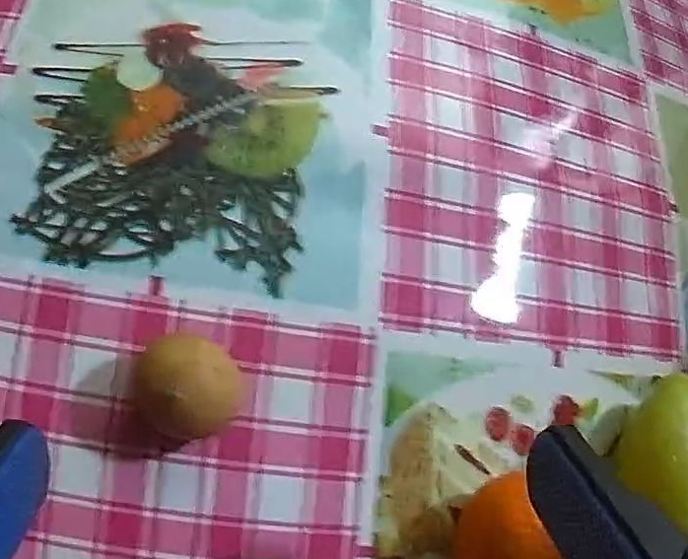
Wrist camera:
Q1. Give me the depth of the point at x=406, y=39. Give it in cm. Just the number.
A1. 20.0

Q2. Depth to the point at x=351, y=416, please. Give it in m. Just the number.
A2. 0.161

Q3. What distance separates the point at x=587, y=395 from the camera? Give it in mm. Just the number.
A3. 185

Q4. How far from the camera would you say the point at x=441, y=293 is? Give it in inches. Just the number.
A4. 7.0

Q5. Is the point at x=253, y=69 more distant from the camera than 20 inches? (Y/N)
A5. N.

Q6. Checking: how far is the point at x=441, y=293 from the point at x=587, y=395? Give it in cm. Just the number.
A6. 6.2

